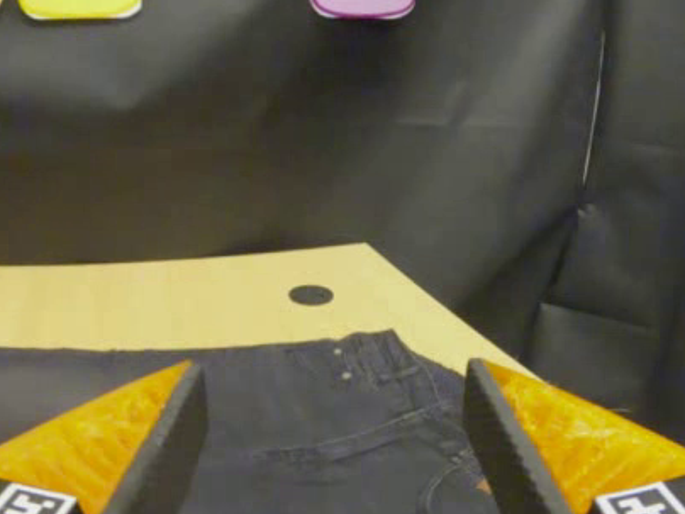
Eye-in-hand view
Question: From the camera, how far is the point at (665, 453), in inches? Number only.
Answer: 3.6

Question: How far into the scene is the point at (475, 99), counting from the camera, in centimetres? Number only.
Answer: 84.3

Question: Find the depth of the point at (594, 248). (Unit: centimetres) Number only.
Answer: 98.1

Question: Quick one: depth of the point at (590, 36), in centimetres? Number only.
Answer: 85.5

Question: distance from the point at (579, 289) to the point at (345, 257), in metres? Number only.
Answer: 0.515

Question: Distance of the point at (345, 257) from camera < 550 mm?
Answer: no

